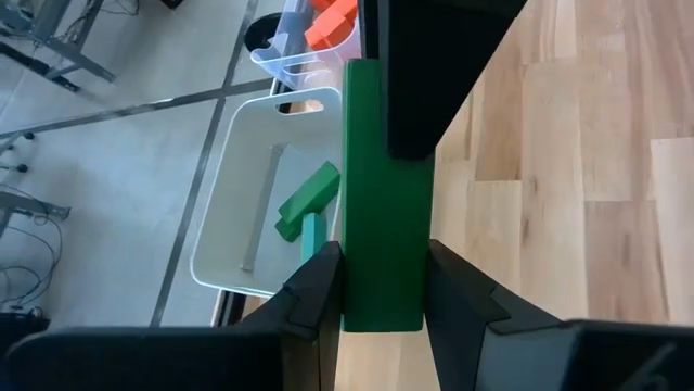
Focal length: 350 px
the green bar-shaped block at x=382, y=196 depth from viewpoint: 9 centimetres.
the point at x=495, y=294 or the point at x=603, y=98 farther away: The point at x=603, y=98.
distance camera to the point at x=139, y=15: 328 centimetres.
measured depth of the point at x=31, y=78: 400 centimetres.
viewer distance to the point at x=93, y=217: 241 centimetres.
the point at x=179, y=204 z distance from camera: 203 centimetres.
